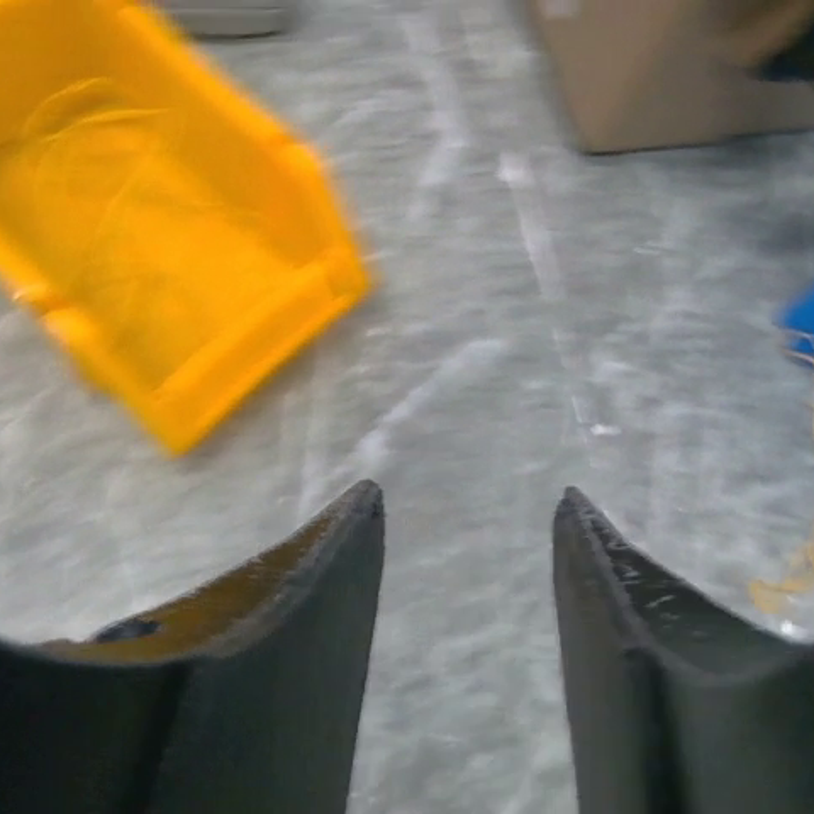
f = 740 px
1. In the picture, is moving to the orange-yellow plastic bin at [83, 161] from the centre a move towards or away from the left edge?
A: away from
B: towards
B
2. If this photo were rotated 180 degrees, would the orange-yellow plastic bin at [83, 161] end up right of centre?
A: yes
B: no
A
